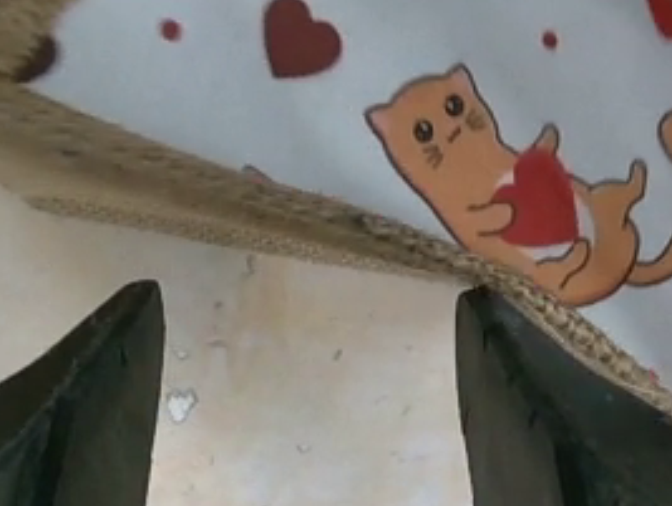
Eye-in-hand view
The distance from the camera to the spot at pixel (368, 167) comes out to 164 mm.
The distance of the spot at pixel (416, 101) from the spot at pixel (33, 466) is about 101 mm.
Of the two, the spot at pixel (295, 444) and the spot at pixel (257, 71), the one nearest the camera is the spot at pixel (257, 71).
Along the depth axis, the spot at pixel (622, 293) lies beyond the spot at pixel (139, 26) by 41 mm.
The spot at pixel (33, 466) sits 86 mm from the camera.
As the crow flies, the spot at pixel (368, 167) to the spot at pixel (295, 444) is 144 mm.
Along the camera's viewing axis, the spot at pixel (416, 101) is 168 mm out.
